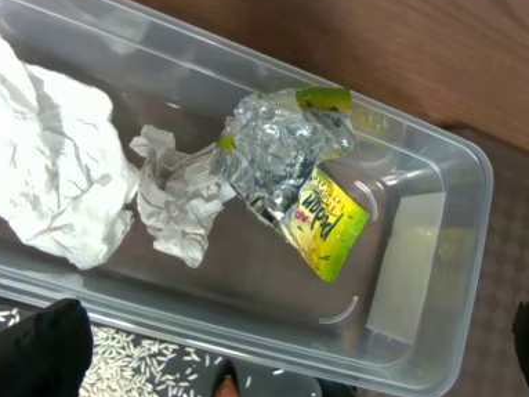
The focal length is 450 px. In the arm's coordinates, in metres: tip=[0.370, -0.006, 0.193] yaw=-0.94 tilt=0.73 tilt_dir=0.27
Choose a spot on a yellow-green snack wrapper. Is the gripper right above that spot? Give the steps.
Yellow-green snack wrapper: at (322, 224)
Going straight down, the gripper lands at: (201, 280)
Offset right in the picture ≈ 0.075 m
Offset up in the picture ≈ 0.036 m
Picture right, in the arm's axes = (cos(yaw), sin(yaw)) = (cos(-0.94), sin(-0.94)) = (0.590, -0.808)
Picture up, in the arm's axes = (-sin(yaw), cos(yaw)) = (0.808, 0.590)
Move = offset right × picture right + offset up × picture up = 0.075 × (0.590, -0.808) + 0.036 × (0.808, 0.590) = (0.073, -0.039) m
New position = tip + move = (0.370, -0.006) + (0.073, -0.039) = (0.443, -0.045) m
Length of the move = √(0.073² + (-0.039)²) = 0.083 m
Lined up (within 0.02 m)? 0.083 ≥ 0.02, so no
